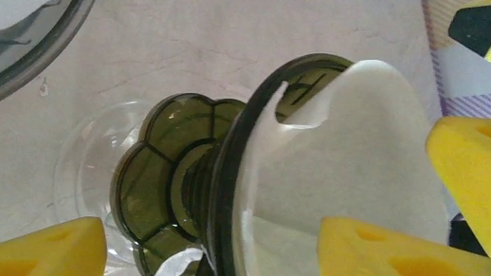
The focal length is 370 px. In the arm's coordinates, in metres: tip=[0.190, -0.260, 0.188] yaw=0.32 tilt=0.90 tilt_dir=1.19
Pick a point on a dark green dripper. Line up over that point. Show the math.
Dark green dripper: at (159, 185)
Going straight down, the gripper lands at: (211, 236)
Gap right in the image: about 0.027 m, ignoring height (the point only appears left of the landing spot because of the viewpoint)
Gap up in the image: about 0.010 m
Image right, in the arm's axes = (cos(yaw), sin(yaw)) = (cos(0.32), sin(0.32)) = (0.949, 0.315)
Image up, in the arm's axes = (-sin(yaw), cos(yaw)) = (-0.315, 0.949)
Move = gap right * image right + gap up * image up = 0.027 * (0.949, 0.315) + 0.010 * (-0.315, 0.949) = (0.022, 0.018) m
Target = tip + move = (0.190, -0.260) + (0.022, 0.018) = (0.212, -0.242) m
Length of the move = sqrt(0.022^2 + 0.018^2) = 0.028 m
Lined up to begin with (within 0.02 m)? 0.028 >= 0.02, so no
